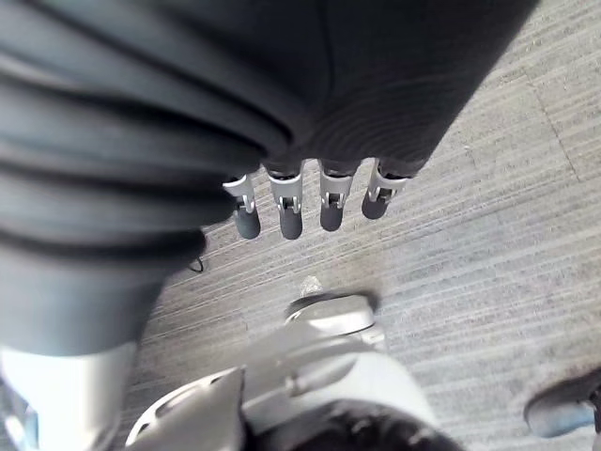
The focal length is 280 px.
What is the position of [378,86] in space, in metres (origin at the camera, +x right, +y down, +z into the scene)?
(0.020, -0.036, 0.067)

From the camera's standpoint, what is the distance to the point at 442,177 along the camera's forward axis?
1.603 feet

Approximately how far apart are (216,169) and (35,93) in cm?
3.1

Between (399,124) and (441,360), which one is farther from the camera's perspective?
(441,360)

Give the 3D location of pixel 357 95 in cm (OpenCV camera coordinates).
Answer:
(1.5, -3.4, 6.8)

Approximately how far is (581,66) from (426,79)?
0.572 m

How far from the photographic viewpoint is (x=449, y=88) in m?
0.072

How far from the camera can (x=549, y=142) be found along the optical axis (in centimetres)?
43.2

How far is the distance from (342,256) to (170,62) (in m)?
0.531

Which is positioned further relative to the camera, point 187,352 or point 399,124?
point 187,352

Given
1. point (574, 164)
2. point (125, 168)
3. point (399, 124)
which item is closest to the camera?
point (125, 168)

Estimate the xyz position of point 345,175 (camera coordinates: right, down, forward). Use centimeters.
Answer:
(2.8, -3.4, 15.4)

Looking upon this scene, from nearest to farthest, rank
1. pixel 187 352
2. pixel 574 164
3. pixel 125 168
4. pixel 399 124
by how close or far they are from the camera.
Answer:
pixel 125 168
pixel 399 124
pixel 574 164
pixel 187 352

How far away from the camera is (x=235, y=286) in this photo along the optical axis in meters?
0.656

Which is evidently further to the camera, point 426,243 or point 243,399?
point 426,243

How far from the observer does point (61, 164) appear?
0.046 m

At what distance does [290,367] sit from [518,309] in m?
0.504

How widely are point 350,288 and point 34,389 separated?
506 mm

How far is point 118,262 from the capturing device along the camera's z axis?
0.198ft

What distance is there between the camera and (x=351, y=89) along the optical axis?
66 millimetres

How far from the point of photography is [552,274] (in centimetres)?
44.2

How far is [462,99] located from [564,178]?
0.508m

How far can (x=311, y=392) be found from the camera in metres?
0.108
